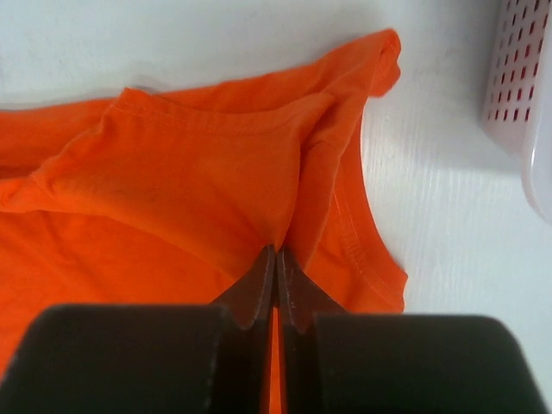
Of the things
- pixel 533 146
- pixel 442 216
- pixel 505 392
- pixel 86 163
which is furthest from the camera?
pixel 442 216

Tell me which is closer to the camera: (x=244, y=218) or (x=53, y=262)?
(x=244, y=218)

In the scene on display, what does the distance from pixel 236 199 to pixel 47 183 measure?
0.424 ft

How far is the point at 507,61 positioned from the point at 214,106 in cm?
18.3

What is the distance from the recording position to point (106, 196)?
22.5 cm

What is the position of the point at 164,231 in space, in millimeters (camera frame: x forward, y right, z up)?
(225, -75, -13)

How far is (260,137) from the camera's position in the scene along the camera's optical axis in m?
0.222

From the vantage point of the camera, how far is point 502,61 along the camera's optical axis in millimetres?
203

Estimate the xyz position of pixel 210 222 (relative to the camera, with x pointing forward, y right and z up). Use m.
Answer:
(0.220, -0.044, -0.007)

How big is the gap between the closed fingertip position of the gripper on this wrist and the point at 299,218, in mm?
45

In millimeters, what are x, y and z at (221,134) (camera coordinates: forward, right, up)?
(231, -38, 53)

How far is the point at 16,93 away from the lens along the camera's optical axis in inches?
9.47

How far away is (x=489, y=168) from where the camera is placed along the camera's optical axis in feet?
0.819

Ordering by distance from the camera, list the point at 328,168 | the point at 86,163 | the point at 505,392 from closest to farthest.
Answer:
the point at 505,392, the point at 328,168, the point at 86,163

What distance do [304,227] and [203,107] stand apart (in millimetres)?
116

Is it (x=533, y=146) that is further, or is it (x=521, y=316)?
(x=521, y=316)

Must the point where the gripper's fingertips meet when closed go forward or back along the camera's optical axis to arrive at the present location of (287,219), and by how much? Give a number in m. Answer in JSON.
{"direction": "forward", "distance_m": 0.036}

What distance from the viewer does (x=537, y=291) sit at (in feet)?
0.910

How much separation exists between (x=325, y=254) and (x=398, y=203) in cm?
6.9

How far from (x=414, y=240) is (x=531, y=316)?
0.420 feet

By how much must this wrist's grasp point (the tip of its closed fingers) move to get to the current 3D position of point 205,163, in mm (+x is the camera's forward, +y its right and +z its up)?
(78, -47, 50)

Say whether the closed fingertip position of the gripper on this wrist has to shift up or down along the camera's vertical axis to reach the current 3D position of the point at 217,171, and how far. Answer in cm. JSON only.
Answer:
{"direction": "up", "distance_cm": 4.4}

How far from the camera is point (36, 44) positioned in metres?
0.231

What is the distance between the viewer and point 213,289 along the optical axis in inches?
10.71

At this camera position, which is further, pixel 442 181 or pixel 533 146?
pixel 442 181

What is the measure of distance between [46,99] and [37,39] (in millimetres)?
40

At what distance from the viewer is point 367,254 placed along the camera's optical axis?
0.263 metres
